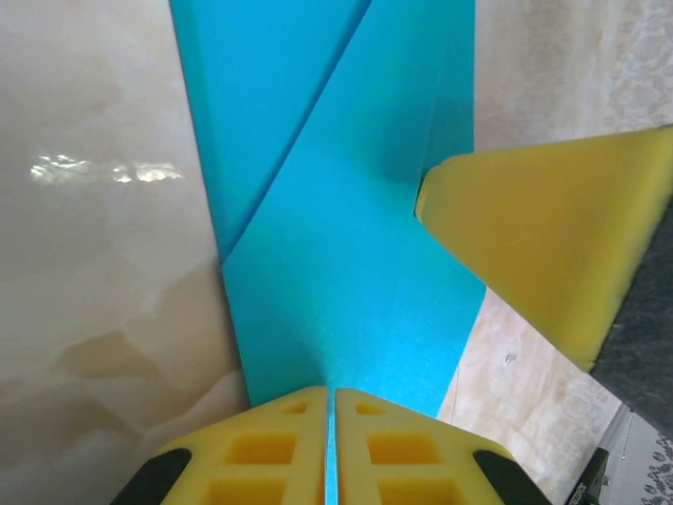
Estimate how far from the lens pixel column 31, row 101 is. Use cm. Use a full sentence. Pixel column 31, row 101 appears at a camera distance of 5.1 centimeters.
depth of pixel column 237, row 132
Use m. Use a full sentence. Relative to the camera, pixel column 237, row 132 sits at a depth of 0.071 meters.
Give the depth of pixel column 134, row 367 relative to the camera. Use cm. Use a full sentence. From where the picture was taken, pixel column 134, row 367 is about 6.8 centimeters away.
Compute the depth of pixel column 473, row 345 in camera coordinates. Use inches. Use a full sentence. Along the camera's viewing axis, pixel column 473, row 345 is 6.3 inches out.
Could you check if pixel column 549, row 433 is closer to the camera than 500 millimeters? yes
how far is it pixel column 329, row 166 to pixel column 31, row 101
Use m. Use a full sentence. distance from pixel column 329, row 166 to pixel column 31, row 101 is roughly 0.050 meters
